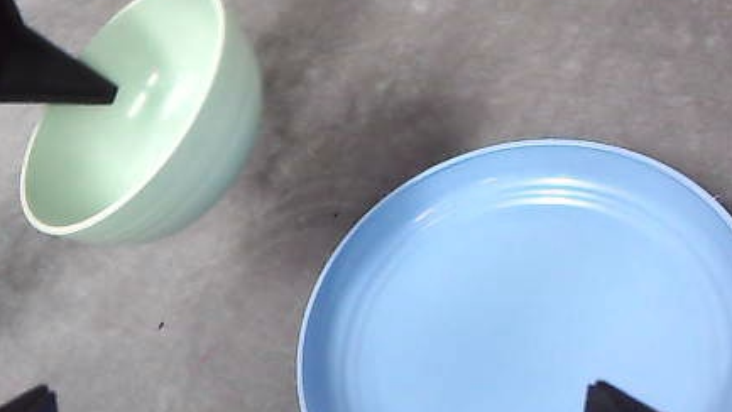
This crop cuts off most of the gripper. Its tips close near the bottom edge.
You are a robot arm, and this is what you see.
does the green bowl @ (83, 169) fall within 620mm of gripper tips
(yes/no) yes
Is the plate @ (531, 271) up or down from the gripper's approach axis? down
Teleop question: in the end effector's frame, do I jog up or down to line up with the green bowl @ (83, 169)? down
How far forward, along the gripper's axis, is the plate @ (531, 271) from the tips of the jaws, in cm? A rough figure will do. 23cm
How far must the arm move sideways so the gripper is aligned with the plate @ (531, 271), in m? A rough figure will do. right: 0.10m
